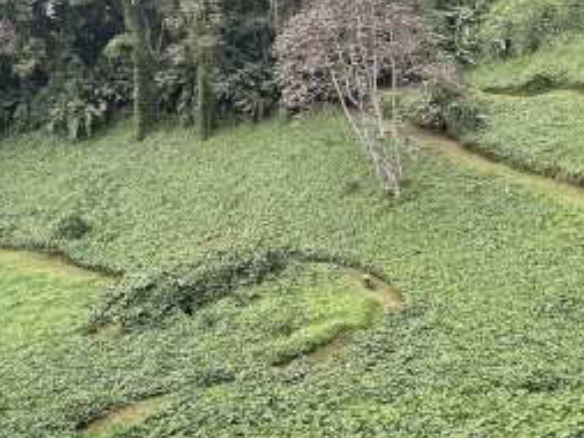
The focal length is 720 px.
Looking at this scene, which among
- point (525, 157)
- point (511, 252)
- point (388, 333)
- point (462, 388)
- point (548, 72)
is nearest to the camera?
point (462, 388)

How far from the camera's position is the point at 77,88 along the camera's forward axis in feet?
109

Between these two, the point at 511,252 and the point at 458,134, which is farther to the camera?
the point at 458,134

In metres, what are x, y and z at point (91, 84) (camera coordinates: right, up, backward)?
(-8.93, 6.18, -33.33)

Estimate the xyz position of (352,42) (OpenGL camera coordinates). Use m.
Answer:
(1.80, 5.25, -20.95)

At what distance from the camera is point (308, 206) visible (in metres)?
22.2

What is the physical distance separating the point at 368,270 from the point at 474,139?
743 centimetres

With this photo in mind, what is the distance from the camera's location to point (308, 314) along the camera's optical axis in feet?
49.8

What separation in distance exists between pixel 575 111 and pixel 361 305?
11.6 metres

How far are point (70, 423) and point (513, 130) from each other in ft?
51.9

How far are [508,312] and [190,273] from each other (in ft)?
25.9

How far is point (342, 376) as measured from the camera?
1195 cm

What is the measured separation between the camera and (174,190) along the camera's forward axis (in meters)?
26.3

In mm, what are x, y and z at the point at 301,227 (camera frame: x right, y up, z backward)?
(325, -182, -21141)

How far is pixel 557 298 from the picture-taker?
13620 millimetres

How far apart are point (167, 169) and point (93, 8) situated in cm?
1168

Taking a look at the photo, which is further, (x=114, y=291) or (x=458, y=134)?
(x=458, y=134)

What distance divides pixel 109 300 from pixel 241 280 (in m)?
3.12

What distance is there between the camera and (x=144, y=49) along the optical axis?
30.9m

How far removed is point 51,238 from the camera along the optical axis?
25459mm

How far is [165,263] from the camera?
812 inches

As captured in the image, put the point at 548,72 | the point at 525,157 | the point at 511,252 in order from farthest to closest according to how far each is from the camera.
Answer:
the point at 548,72, the point at 525,157, the point at 511,252

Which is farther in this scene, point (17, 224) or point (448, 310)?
point (17, 224)
